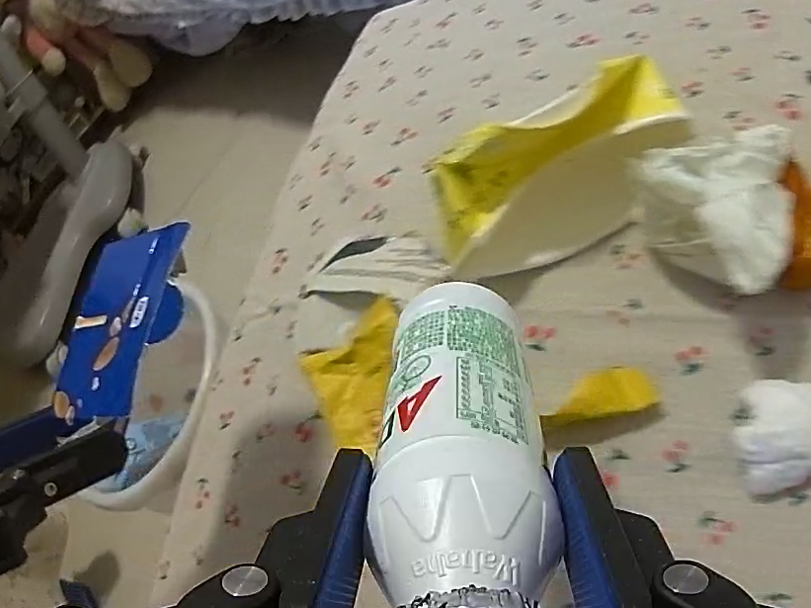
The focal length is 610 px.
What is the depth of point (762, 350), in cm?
22.0
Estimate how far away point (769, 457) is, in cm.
18.7
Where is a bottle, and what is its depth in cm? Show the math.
Pixel: (458, 406)
Opposite edges: (367, 500), (550, 473)
Span in pixels = sqrt((550 - 367)^2 + (500 - 473)^2) = 185 px
Physical span ≈ 3.3 cm
Distance = focal length * physical span / span in pixels = 610 * 3.3 / 185 = 10.9 cm
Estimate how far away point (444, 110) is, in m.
0.373
